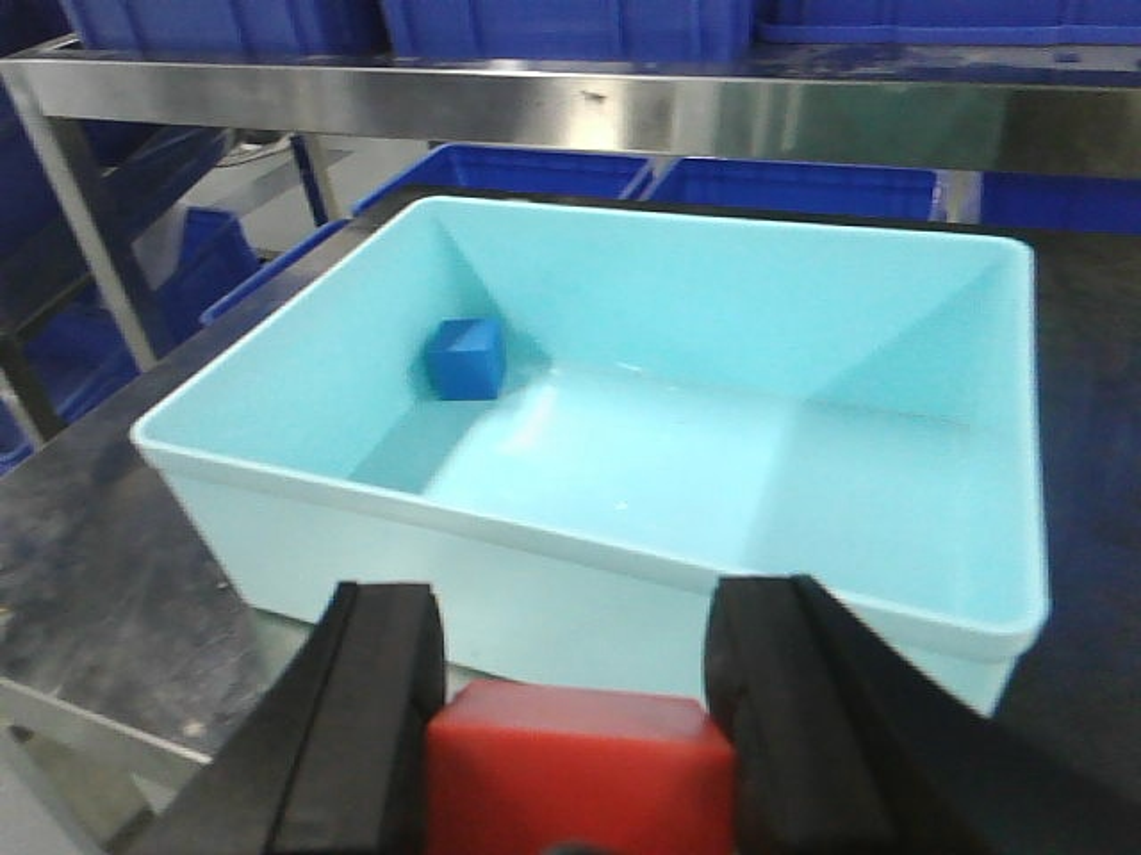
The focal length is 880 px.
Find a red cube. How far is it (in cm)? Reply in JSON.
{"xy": [582, 765], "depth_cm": 9.5}
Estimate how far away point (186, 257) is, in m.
1.689
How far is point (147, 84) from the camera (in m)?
0.845
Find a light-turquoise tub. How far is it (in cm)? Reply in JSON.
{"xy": [537, 581], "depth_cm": 30.5}
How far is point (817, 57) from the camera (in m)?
0.684
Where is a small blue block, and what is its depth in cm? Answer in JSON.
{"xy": [467, 357], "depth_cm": 49.4}
